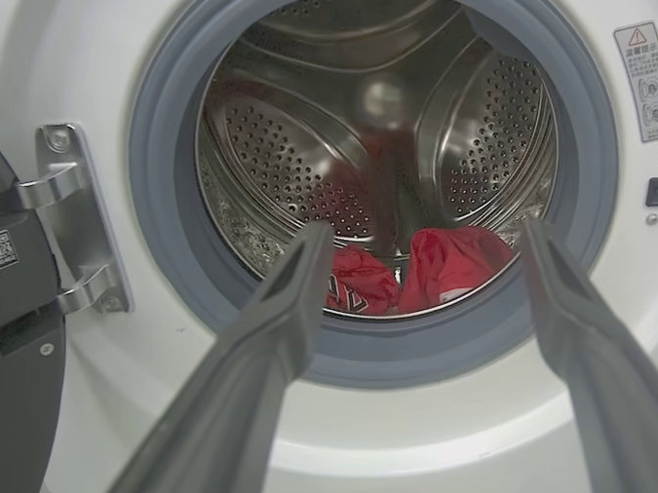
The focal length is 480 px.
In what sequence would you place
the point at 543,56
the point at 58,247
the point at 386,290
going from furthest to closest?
the point at 386,290 > the point at 58,247 > the point at 543,56

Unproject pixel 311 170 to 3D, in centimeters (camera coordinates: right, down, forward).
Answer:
(-2.7, -12.1, 78.2)

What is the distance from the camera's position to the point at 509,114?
70.1cm

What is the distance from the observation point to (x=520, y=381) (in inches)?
15.96

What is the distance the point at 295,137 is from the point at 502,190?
0.342 meters

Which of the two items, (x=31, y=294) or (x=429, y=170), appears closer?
(x=31, y=294)

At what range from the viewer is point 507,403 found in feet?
1.368

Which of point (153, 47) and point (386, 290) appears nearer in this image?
point (153, 47)

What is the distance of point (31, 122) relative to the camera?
1.118ft

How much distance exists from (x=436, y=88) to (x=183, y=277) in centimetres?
47.6

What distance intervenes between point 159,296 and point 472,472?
306mm

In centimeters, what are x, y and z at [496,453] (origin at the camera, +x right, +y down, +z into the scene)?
(14.8, 18.6, 41.8)

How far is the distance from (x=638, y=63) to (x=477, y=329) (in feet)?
0.799

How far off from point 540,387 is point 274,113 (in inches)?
21.20

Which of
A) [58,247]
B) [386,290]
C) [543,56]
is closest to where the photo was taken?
[543,56]

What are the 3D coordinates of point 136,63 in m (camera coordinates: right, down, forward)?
(-0.119, -0.115, 0.321)

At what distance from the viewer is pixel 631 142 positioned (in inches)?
11.68

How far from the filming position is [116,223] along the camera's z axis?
376 mm

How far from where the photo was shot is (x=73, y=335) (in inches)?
15.80

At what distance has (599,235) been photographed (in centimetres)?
33.1

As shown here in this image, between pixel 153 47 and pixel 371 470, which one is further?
pixel 371 470

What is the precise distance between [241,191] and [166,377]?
0.384 meters

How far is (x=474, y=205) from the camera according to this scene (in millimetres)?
772
